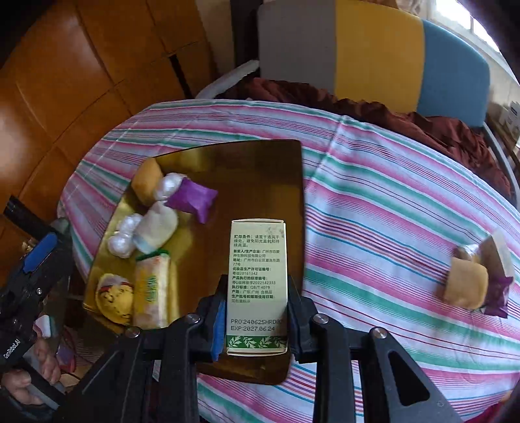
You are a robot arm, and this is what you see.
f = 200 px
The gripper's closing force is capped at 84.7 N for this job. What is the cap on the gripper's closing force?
The closing force is capped at 84.7 N.

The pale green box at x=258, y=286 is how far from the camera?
9.8 cm.

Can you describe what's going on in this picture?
A black gripper holds a printed carton over a divided brown tray with small packaged items in its left section, on a table with a striped cloth.

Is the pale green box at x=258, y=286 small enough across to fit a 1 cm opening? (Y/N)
N.

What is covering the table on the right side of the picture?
A striped cloth

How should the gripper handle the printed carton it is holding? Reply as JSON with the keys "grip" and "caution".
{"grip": "hold it by its two opposite sides with light, even pressure", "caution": "avoid squeezing hard, as the thin carton could crush"}

